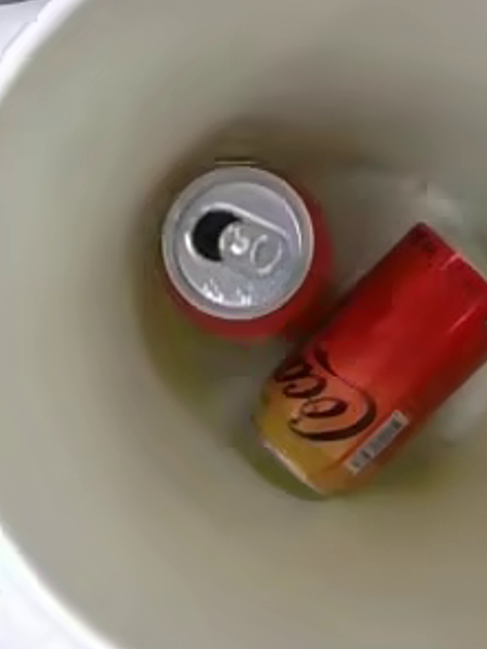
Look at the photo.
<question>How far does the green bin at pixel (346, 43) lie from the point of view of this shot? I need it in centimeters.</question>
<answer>27.5 centimeters.</answer>
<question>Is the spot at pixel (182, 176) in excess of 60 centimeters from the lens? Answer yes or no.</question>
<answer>No.</answer>
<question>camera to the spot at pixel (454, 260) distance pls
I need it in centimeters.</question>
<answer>35.6 centimeters.</answer>
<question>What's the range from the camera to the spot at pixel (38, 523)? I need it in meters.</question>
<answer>0.233 meters.</answer>
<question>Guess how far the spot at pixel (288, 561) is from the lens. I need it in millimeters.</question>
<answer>303 millimeters.</answer>
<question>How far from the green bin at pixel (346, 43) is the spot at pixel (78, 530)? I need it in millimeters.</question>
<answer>169 millimeters.</answer>
